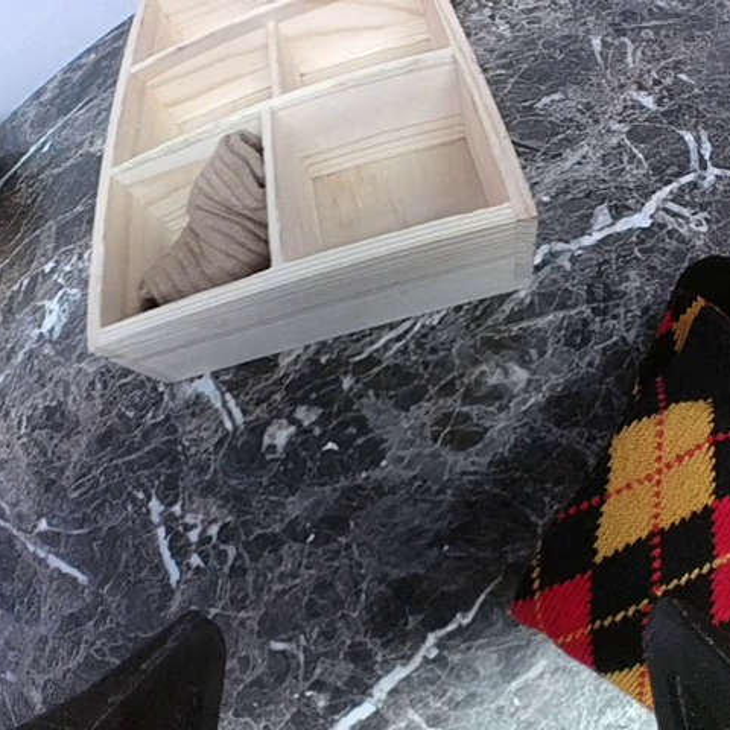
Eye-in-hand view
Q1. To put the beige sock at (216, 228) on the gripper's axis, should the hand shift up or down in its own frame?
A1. Move up.

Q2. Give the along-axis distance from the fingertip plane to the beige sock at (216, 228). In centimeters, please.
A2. Approx. 12.7 cm.

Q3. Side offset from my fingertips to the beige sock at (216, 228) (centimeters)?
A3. 8.2 cm left, approximately.

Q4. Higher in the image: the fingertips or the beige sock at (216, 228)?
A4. The beige sock at (216, 228) is higher in the image.

